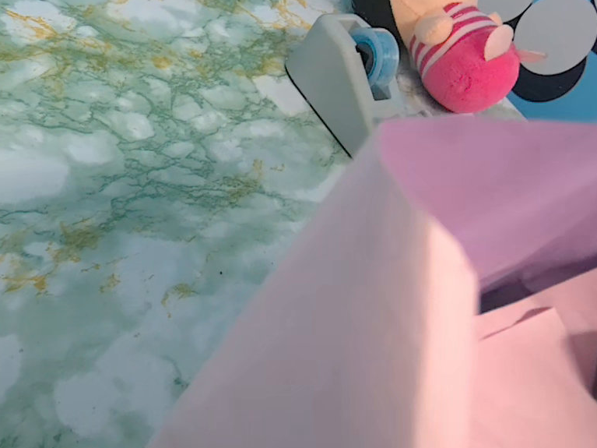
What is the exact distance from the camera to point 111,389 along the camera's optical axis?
0.712 feet

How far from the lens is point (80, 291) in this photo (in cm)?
23.5

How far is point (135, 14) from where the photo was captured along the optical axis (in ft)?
1.25

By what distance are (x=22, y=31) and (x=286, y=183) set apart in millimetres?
196

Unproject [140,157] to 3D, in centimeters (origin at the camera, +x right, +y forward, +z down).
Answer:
(-9.5, 30.4, -3.8)

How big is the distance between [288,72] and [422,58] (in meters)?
0.14

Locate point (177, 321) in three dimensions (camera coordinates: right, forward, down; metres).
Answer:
(-0.061, 0.256, 0.046)

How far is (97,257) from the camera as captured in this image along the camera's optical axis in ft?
0.82

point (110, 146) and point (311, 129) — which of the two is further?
point (311, 129)

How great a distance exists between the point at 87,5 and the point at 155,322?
236mm

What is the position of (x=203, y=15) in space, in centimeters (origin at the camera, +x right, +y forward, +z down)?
(-7.9, 42.7, -15.8)

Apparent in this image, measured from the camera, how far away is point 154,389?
8.99 inches

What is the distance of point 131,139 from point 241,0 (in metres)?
0.22

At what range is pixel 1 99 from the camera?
0.891 feet

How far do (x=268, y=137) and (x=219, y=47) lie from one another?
0.287 ft

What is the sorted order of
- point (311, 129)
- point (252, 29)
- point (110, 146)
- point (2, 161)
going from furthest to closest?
1. point (252, 29)
2. point (311, 129)
3. point (110, 146)
4. point (2, 161)

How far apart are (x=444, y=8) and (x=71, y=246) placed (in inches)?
15.47

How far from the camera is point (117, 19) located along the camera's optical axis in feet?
1.20

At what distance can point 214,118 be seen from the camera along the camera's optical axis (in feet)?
1.19

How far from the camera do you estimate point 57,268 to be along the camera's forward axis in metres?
0.23

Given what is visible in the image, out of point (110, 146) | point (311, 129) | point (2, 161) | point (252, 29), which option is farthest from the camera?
point (252, 29)

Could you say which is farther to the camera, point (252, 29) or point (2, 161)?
point (252, 29)
